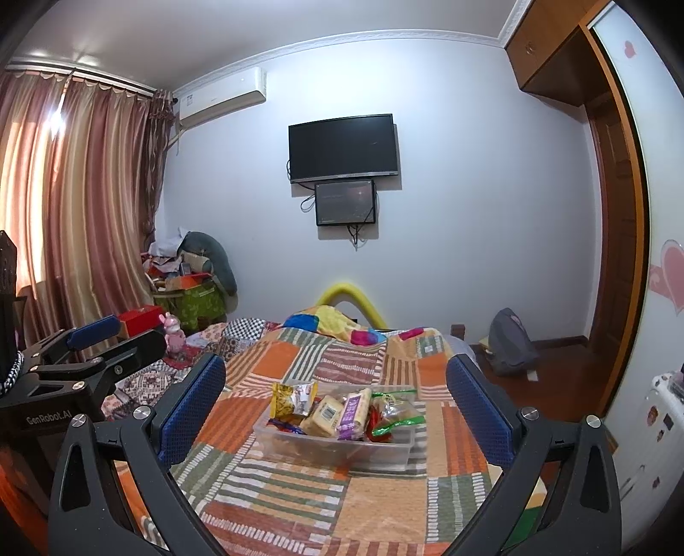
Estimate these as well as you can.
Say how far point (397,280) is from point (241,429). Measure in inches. 57.4 in
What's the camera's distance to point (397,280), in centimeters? 174.7 cm
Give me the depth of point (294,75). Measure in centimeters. 154.3 cm
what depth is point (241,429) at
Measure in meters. 0.466 m
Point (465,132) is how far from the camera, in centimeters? 140.8 cm
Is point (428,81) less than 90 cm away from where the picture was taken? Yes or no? No
